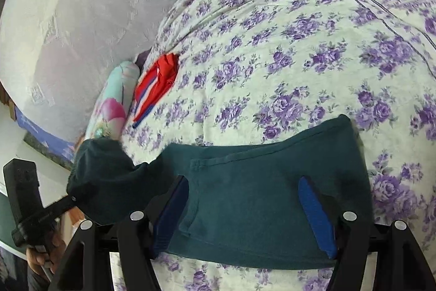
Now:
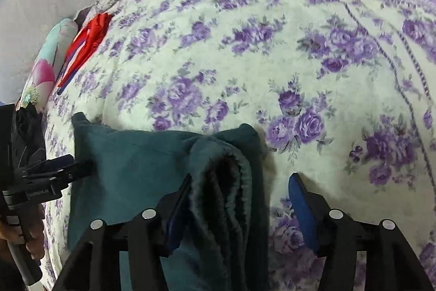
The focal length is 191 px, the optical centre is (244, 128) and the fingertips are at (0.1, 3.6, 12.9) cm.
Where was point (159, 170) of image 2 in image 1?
[286, 166]
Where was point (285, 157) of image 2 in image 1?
[370, 134]
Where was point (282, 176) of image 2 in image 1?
[370, 147]
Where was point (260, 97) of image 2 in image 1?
[345, 99]
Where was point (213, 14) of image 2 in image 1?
[288, 45]
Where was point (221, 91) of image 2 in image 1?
[316, 100]
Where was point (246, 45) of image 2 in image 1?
[324, 65]
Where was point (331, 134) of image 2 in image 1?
[396, 113]
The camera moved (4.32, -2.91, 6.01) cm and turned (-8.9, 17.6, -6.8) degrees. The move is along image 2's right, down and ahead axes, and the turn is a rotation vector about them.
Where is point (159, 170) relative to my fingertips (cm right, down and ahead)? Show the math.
Match in image 1: (286, 166)
Lens distortion: too large to triangulate
Depth ≈ 12.1 cm
Right of the camera ≈ -5.9 cm
Down from the camera ≈ 2.9 cm
From the fingertips = (right, down, depth) - fingertips = (-5.9, 2.9, 12.1) - (0.1, 3.6, 12.9) = (-6.0, -0.7, -0.8) cm
Between the fingers? no
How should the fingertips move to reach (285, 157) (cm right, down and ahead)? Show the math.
Match in image 1: (370, 134)
Lens distortion: too large to triangulate
Depth ≈ 12.6 cm
Right of the camera = (x - centre x) · depth / focal length = (285 - 244) · 12.6 / 191 = 2.7 cm
Down from the camera = (y - centre y) · depth / focal length = (157 - 128) · 12.6 / 191 = 1.9 cm
From the fingertips = (right, down, depth) - fingertips = (2.7, 1.9, 12.6) - (0.1, 3.6, 12.9) = (2.6, -1.7, -0.3) cm
Between the fingers? maybe
